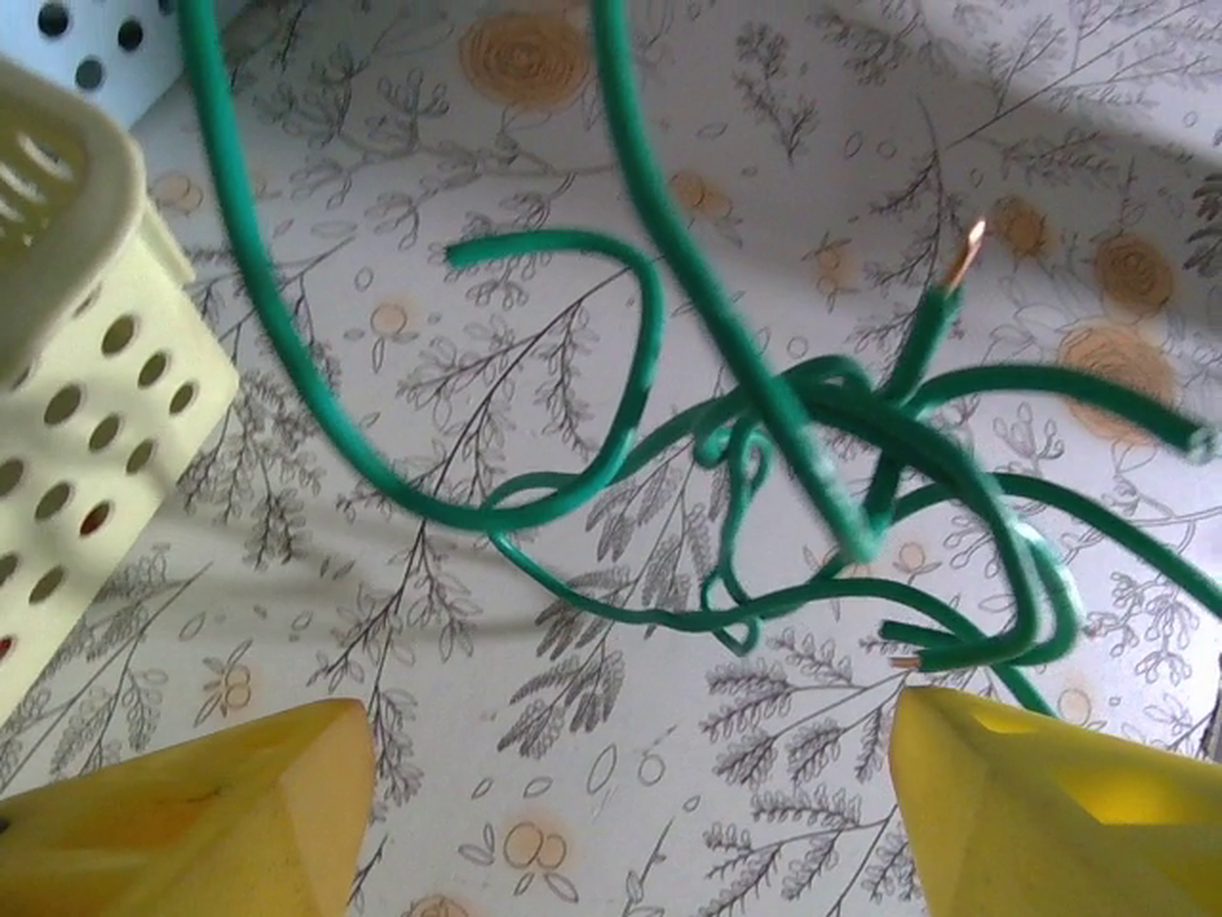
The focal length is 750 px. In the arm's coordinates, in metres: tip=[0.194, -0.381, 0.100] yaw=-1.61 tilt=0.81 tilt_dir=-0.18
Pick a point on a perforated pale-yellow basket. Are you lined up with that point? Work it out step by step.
Perforated pale-yellow basket: pixel (117, 381)
Where the gripper would land if lowered straight down: (580, 733)
Offset right in the image ≈ -0.088 m
Offset up in the image ≈ 0.061 m
Image right, in the arm's axes = (cos(yaw), sin(yaw)) = (cos(-1.61), sin(-1.61)) = (-0.039, -0.999)
Image up, in the arm's axes = (-sin(yaw), cos(yaw)) = (0.999, -0.039)
Move = offset right × image right + offset up × image up = -0.088 × (-0.039, -0.999) + 0.061 × (0.999, -0.039) = (0.064, 0.086) m
Target = tip + move = (0.194, -0.381) + (0.064, 0.086) = (0.258, -0.295) m
Length of the move = √(0.064² + 0.086²) = 0.107 m
Lined up (within 0.02 m)? 0.107 ≥ 0.02, so no
